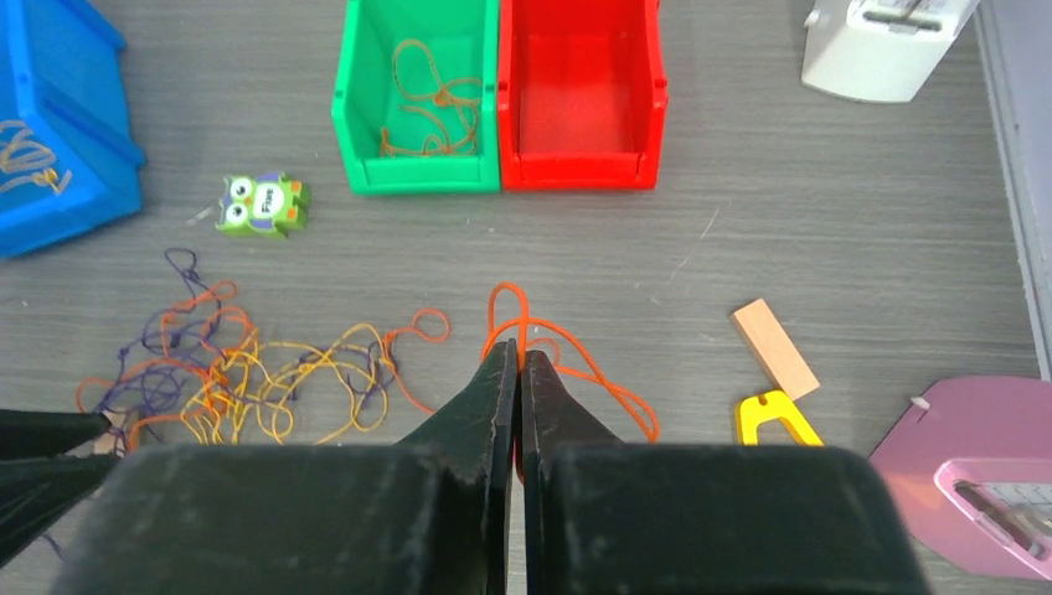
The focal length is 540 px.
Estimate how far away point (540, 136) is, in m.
0.464
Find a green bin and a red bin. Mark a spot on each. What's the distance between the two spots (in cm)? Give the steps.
Green bin: at (414, 130), depth: about 47.3 cm
Red bin: at (582, 83), depth: about 47.6 cm
Difference across the image: about 15.4 cm
Depth difference = 47.6 - 47.3 = 0.3 cm
Total distance = sqrt(difference across the image^2 + depth difference^2) = sqrt(15.4^2 + 0.3^2) = 15.4 cm
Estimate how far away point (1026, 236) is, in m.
0.419
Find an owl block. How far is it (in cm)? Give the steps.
Position in the image: (264, 203)
Edges: (219, 203), (306, 206)
Size in pixels = sqrt((306 - 219)^2 + (206 - 203)^2) = 87 px
True size: about 7.1 cm
Distance = focal length * true size / size in pixels = 540 * 7.1 / 87 = 44.1 cm
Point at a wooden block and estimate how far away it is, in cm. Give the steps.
Position in the image: (768, 341)
Edges: (745, 306), (803, 394)
Size in pixels = sqrt((803 - 745)^2 + (394 - 306)^2) = 105 px
True size: about 7.4 cm
Distance = focal length * true size / size in pixels = 540 * 7.4 / 105 = 38.1 cm
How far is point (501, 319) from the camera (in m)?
0.424
